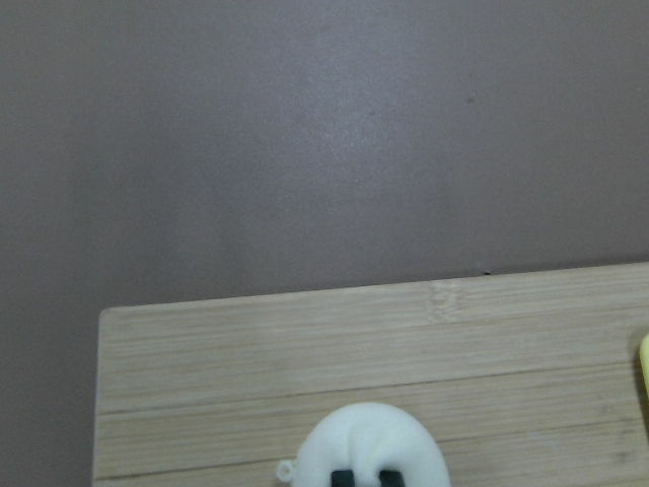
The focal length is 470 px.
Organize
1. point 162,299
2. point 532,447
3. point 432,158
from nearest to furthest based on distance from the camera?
point 532,447 → point 162,299 → point 432,158

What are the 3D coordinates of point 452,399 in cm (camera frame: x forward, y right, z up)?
(19.0, 5.2, -6.4)

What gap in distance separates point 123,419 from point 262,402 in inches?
2.10

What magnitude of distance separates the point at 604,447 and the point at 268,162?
194 mm

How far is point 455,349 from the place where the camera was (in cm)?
19.7

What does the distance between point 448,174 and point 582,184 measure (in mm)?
71

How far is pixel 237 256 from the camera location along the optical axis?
221 mm

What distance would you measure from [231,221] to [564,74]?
20.3cm

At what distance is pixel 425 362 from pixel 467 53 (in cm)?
17.6

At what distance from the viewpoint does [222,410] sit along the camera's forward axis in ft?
0.60

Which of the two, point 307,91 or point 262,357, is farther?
point 307,91

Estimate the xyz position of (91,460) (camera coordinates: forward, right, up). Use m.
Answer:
(0.191, -0.095, -0.089)

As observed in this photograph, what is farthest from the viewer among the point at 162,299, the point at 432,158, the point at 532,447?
the point at 432,158

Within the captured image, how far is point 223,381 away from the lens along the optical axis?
0.19 meters

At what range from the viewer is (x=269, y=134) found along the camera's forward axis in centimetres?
24.1

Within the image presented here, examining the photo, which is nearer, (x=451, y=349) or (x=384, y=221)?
(x=451, y=349)

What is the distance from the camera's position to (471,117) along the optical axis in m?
0.25

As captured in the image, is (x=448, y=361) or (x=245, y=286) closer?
(x=448, y=361)

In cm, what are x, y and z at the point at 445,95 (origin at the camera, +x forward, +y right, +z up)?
(25.5, 6.5, 8.0)

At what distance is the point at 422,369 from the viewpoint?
0.634 feet

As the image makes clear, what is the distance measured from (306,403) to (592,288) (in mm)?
136

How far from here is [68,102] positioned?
0.24m

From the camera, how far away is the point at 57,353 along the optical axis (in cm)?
20.3
